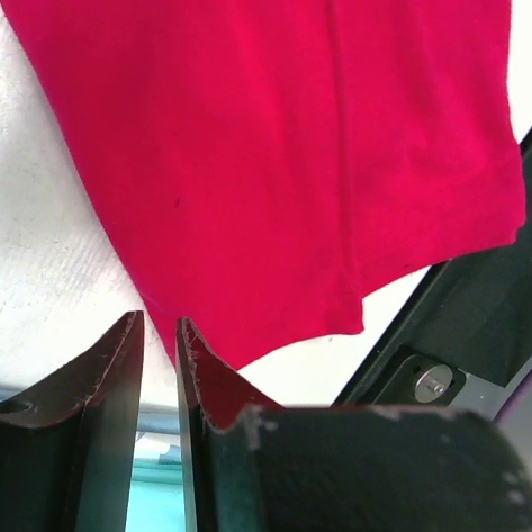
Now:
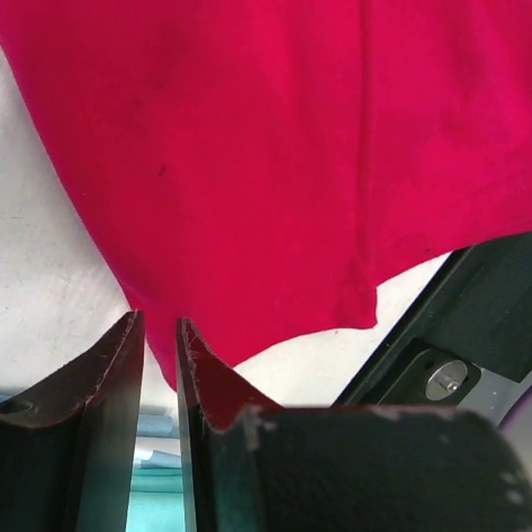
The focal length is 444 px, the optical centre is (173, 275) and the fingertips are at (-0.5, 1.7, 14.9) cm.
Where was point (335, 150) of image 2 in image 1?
[322, 181]
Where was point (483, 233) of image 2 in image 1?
[454, 250]
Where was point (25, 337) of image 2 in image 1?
[61, 343]
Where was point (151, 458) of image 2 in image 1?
[168, 452]
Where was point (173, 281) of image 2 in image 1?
[187, 293]
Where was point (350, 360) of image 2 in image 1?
[345, 365]
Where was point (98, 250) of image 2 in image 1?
[123, 267]
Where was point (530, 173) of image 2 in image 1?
[493, 197]
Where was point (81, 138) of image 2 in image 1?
[112, 177]
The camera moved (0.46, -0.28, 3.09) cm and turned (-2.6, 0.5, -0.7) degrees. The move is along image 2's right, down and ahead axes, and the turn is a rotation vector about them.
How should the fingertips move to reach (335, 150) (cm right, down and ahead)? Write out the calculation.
Same point in image 1: (322, 181)
Lens distortion: small
Without the rotation = (322, 181) rotated by (2.6, -0.5, 0.7) degrees = (321, 162)
Disparity in x = 321 - 335 = -14 px
Pixels from centre = 321 - 173 = 148 px
Depth = (focal length * move right - pixels from centre * move ahead) / disparity = (444 * 0.46 - 148 * 3.09) / (-14) = (204.24 - 457.32) / (-14) = -253.08 / (-14) = 18.1 cm
Right of the camera = (x - centre x) * depth / focal length = (335 - 173) * 18.1 / 444 = 6.6 cm
Down from the camera = (y - centre y) * depth / focal length = (150 - 275) * 18.1 / 444 = -5.1 cm
Offset = (right, down, depth) - fingertips = (6.6, -5.1, 18.1) - (-0.5, 1.7, 14.9) = (7.1, -6.8, 3.2) cm
Between the fingers? no
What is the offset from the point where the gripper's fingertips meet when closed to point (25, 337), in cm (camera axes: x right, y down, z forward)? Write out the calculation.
Same point in image 1: (61, 343)
Lens distortion: small
Without the rotation = (61, 343) rotated by (2.6, -0.5, 0.7) degrees = (57, 321)
Disparity in x = 57 - 25 = 32 px
Pixels from centre = 57 - 173 = -116 px
Depth = (focal length * move right - pixels from centre * move ahead) / disparity = (444 * 0.46 - (-116) * 3.09) / 32 = (204.24 - (-358.44)) / 32 = 562.68 / 32 = 17.6 cm
Right of the camera = (x - centre x) * depth / focal length = (25 - 173) * 17.6 / 444 = -5.9 cm
Down from the camera = (y - centre y) * depth / focal length = (337 - 275) * 17.6 / 444 = 2.5 cm
Offset = (right, down, depth) - fingertips = (-5.9, 2.5, 17.6) - (-0.5, 1.7, 14.9) = (-5.4, 0.8, 2.7) cm
Between the fingers? no
